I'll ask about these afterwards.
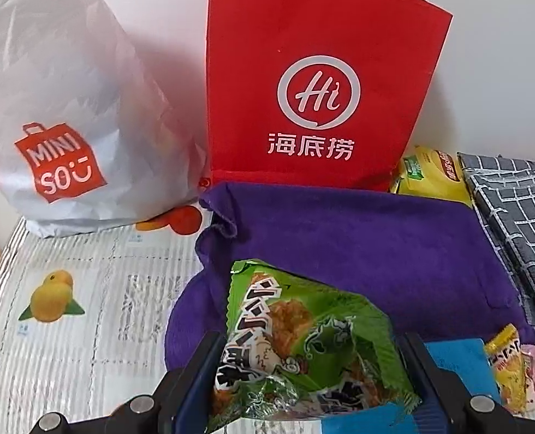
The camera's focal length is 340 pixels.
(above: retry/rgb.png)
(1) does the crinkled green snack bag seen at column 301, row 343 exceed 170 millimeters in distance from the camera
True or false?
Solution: false
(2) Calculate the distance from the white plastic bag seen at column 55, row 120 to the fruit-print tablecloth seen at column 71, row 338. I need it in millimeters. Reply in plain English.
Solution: A straight line from the white plastic bag seen at column 55, row 120 to the fruit-print tablecloth seen at column 71, row 338 would be 205 millimeters long.
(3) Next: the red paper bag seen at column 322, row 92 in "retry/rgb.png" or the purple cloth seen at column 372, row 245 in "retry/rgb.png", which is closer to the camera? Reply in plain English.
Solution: Looking at the red paper bag seen at column 322, row 92 in "retry/rgb.png" and the purple cloth seen at column 372, row 245 in "retry/rgb.png", the camera sits closer to the red paper bag.
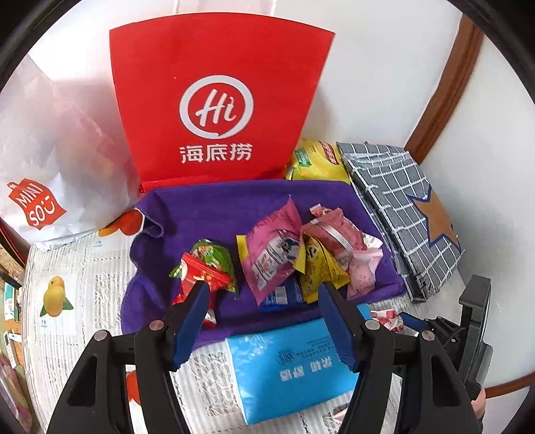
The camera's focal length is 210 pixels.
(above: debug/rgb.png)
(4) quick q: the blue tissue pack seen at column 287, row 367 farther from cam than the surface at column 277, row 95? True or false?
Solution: false
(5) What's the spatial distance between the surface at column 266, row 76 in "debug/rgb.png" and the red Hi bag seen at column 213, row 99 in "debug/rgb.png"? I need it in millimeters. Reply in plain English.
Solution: The red Hi bag seen at column 213, row 99 in "debug/rgb.png" lies at a distance from the surface at column 266, row 76 in "debug/rgb.png" of about 65 millimeters.
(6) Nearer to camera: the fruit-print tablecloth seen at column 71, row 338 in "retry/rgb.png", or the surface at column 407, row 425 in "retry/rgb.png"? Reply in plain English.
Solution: In the depth comparison of the fruit-print tablecloth seen at column 71, row 338 in "retry/rgb.png" and the surface at column 407, row 425 in "retry/rgb.png", the closer one is the surface at column 407, row 425 in "retry/rgb.png".
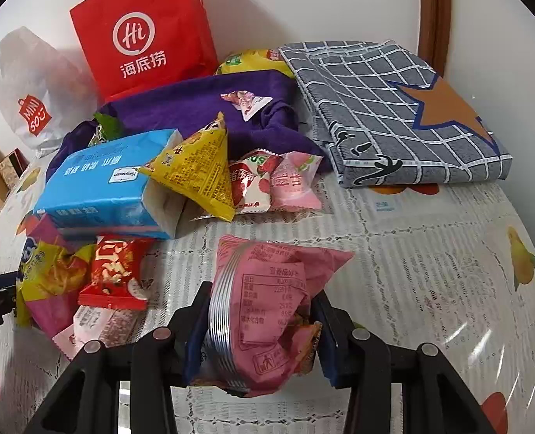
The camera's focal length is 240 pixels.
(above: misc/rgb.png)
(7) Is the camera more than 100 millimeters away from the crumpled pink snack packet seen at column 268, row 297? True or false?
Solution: false
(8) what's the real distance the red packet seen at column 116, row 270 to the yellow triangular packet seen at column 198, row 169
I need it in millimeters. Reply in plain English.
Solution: The real-world distance between the red packet seen at column 116, row 270 and the yellow triangular packet seen at column 198, row 169 is approximately 91 millimeters.
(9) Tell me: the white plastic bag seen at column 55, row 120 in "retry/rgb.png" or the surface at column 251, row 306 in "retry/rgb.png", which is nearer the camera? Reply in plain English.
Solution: Of the surface at column 251, row 306 in "retry/rgb.png" and the white plastic bag seen at column 55, row 120 in "retry/rgb.png", the one nearer the lens is the surface at column 251, row 306 in "retry/rgb.png".
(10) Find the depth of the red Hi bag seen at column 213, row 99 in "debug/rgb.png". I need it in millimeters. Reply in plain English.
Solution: Looking through the camera, the red Hi bag seen at column 213, row 99 in "debug/rgb.png" is about 192 millimeters away.
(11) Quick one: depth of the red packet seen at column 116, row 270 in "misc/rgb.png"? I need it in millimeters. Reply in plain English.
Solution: The camera is separated from the red packet seen at column 116, row 270 in "misc/rgb.png" by 139 millimeters.
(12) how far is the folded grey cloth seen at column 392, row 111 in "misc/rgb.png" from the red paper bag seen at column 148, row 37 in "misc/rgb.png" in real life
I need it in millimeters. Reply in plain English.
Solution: The Euclidean distance from the red paper bag seen at column 148, row 37 in "misc/rgb.png" to the folded grey cloth seen at column 392, row 111 in "misc/rgb.png" measures 389 millimeters.
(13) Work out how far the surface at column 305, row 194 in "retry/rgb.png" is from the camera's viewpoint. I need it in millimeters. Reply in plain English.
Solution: The estimated depth of the surface at column 305, row 194 in "retry/rgb.png" from the camera is 400 millimeters.
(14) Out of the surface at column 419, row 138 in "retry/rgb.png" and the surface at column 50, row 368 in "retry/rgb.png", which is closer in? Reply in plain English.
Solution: Measured from the camera, the closer of the surface at column 419, row 138 in "retry/rgb.png" and the surface at column 50, row 368 in "retry/rgb.png" is the surface at column 50, row 368 in "retry/rgb.png".
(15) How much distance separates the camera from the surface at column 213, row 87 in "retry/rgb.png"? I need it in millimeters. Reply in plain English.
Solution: The camera is separated from the surface at column 213, row 87 in "retry/rgb.png" by 317 millimeters.
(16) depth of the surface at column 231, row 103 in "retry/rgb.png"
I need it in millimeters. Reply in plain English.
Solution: Looking through the camera, the surface at column 231, row 103 in "retry/rgb.png" is about 331 millimeters away.
